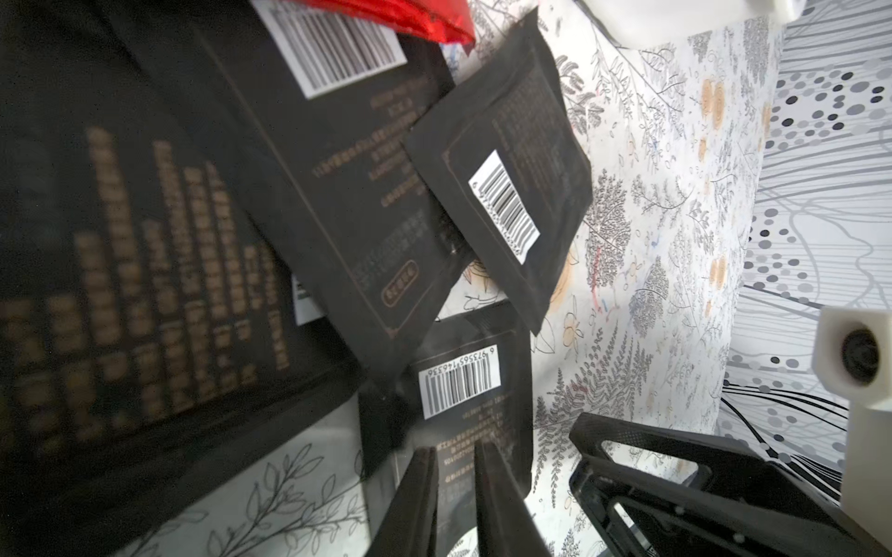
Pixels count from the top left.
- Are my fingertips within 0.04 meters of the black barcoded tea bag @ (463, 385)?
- yes
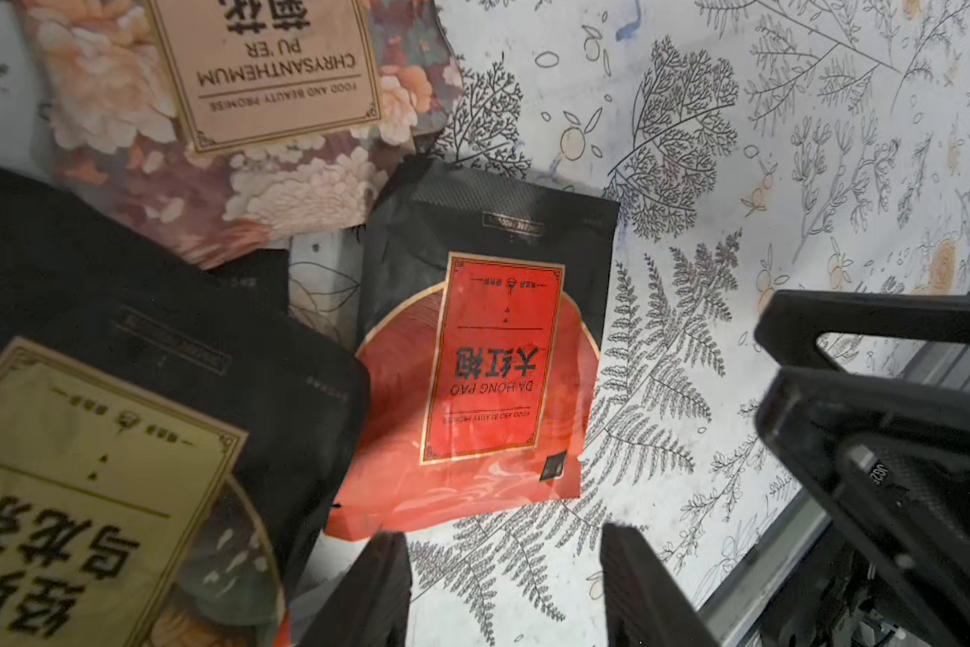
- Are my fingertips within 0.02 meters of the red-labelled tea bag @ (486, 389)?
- no
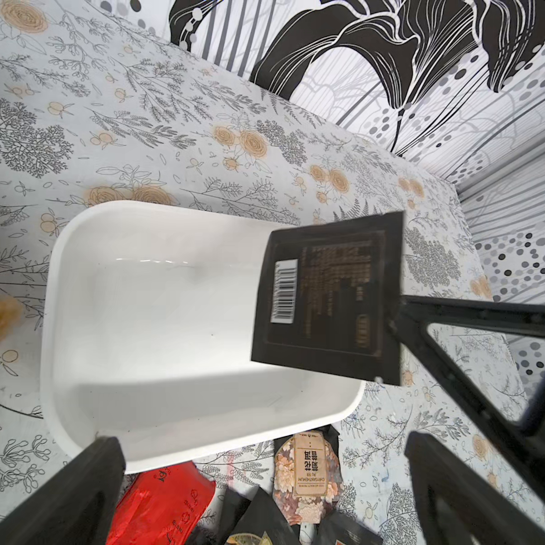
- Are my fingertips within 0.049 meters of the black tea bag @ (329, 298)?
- no
